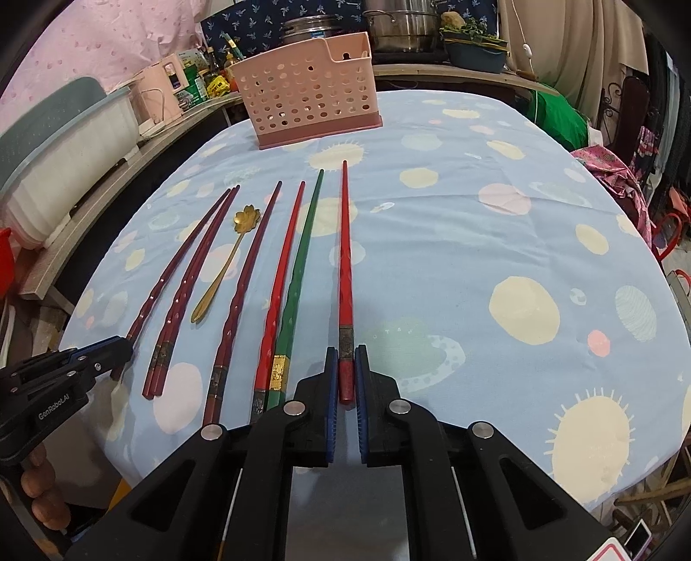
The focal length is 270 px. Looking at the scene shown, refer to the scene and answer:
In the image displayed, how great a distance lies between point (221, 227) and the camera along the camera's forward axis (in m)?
0.233

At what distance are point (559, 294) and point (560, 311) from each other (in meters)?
0.013

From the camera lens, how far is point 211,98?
2.626 ft

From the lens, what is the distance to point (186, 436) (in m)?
0.118

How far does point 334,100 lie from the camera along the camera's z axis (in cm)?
28.6

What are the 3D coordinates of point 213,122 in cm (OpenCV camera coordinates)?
(-42.3, -52.9, 64.6)

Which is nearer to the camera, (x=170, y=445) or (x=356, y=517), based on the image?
(x=356, y=517)

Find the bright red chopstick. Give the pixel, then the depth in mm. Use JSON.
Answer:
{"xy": [344, 268], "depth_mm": 165}

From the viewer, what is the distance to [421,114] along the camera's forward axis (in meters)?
0.335

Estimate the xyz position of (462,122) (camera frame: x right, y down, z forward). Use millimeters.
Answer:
(164, -237, 300)

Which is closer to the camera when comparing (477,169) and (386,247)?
(386,247)

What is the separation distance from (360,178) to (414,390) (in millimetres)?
193

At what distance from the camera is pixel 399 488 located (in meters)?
0.091

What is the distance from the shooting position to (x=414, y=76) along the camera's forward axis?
0.606m

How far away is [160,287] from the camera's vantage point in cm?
19.5

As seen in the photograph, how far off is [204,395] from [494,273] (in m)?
0.190

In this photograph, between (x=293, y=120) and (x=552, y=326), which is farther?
(x=293, y=120)

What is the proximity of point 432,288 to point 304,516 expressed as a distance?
0.139 m
